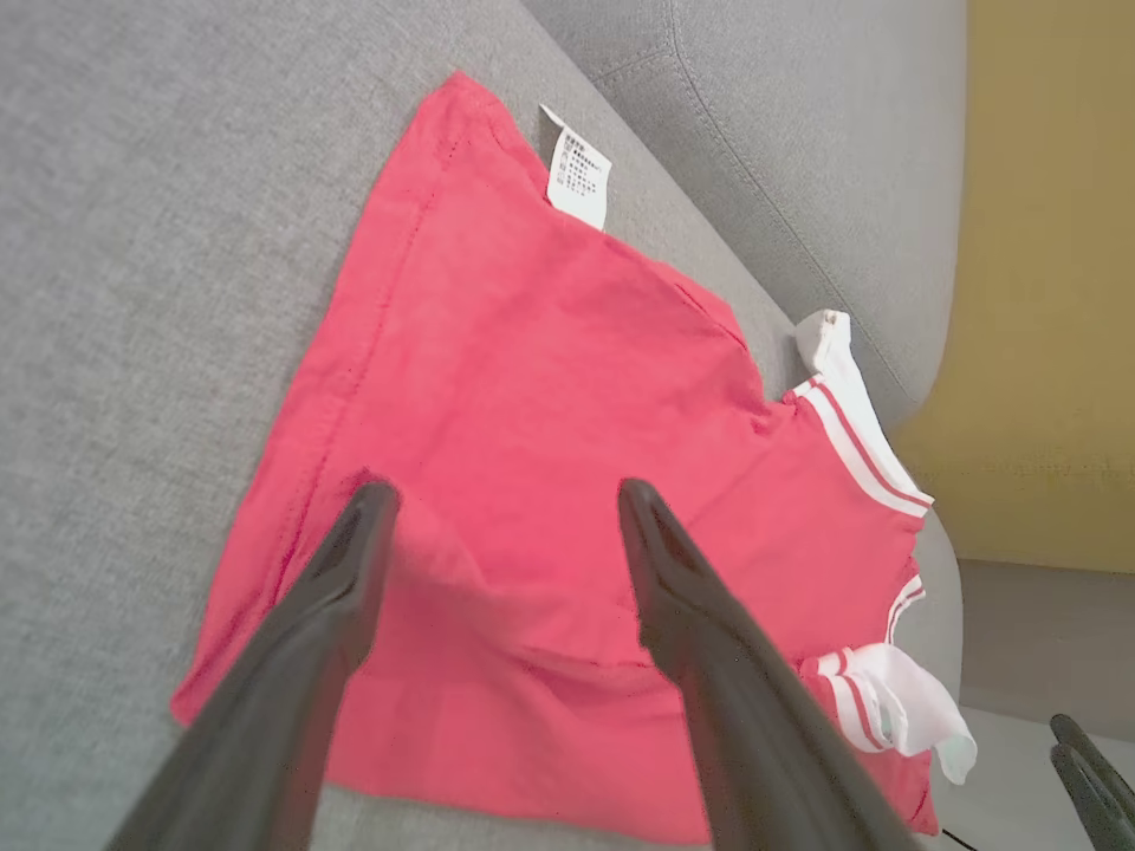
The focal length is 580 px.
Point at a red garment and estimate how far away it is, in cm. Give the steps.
Pixel: (527, 370)
Edge pixels: (469, 808), (691, 282)
Apparent size = √((691 - 469)² + (808 - 282)²) = 571 px
Physical size ≈ 20.8 cm
Depth = focal length · physical size / apparent size = 580 · 20.8 / 571 = 21.1 cm
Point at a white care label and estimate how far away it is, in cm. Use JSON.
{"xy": [579, 167], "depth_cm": 23.0}
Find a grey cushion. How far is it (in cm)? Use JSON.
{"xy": [790, 98], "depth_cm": 40.3}
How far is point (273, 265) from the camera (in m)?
0.150
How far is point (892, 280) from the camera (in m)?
0.507
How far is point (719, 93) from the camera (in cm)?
37.6
